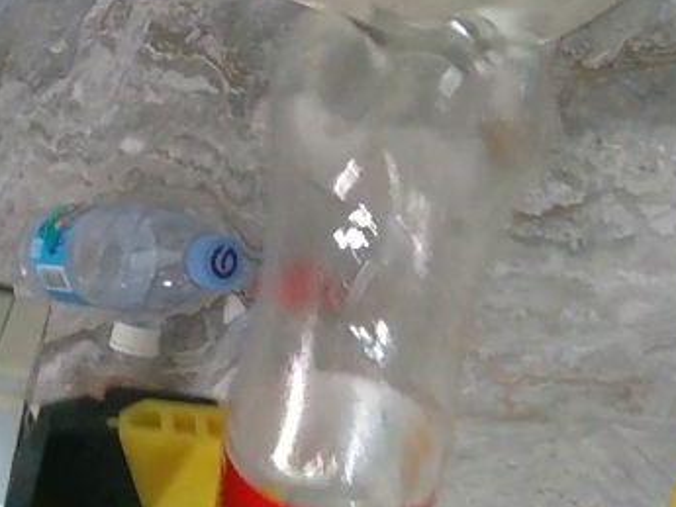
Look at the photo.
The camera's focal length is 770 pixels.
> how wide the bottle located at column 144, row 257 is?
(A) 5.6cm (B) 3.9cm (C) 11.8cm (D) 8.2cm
(D) 8.2cm
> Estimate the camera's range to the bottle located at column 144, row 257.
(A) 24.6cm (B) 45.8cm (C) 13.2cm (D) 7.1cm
(B) 45.8cm
